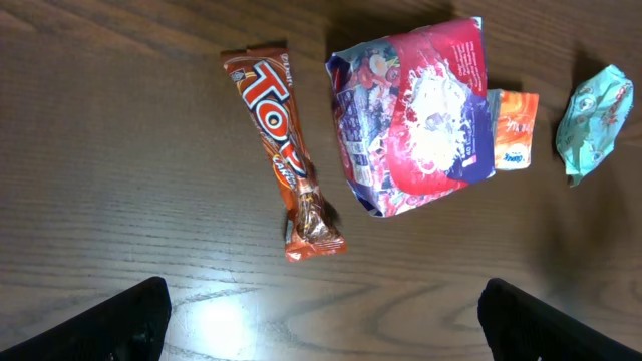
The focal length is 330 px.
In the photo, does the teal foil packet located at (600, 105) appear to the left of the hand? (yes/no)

no

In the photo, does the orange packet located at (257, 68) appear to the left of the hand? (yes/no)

yes

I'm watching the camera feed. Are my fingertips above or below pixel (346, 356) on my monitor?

above

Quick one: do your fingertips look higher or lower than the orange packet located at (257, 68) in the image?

lower

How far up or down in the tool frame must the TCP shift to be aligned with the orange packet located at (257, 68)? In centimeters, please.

4.2 up

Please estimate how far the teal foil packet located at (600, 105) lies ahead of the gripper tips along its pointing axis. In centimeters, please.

26.5

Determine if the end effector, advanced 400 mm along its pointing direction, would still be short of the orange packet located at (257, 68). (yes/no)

no

